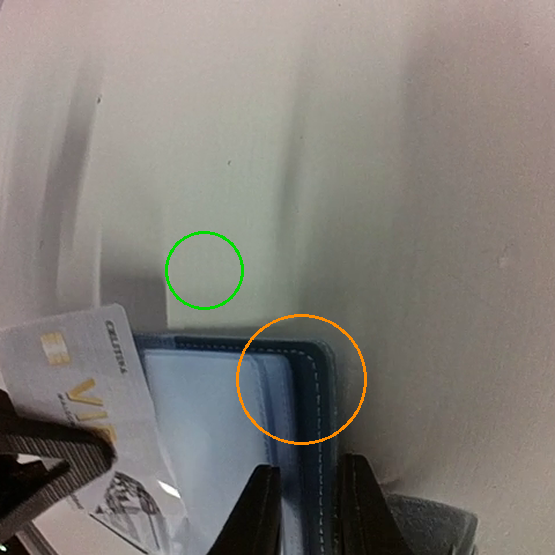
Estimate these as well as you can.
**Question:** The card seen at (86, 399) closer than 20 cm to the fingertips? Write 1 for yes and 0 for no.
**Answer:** 1

